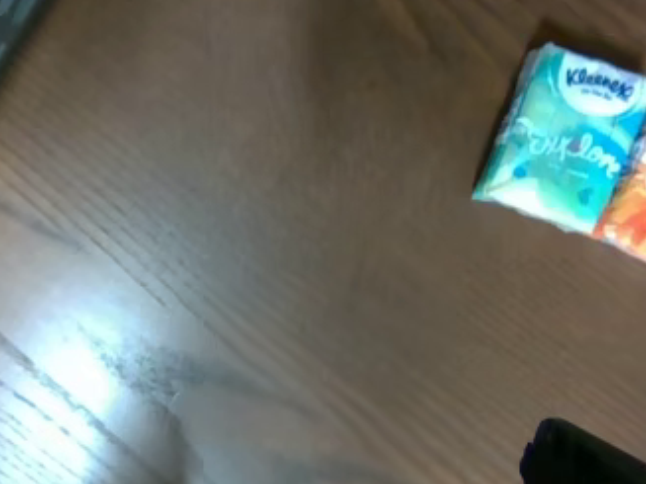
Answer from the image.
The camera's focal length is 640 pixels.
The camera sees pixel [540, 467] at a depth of 9.9 cm.
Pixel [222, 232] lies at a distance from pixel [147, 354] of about 7.5 cm.
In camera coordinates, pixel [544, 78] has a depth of 30.6 cm.
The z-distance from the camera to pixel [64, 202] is 31.1 cm.
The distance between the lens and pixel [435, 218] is 33.4 cm.
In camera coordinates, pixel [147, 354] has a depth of 32.5 cm.
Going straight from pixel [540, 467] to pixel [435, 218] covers 24.0 cm.
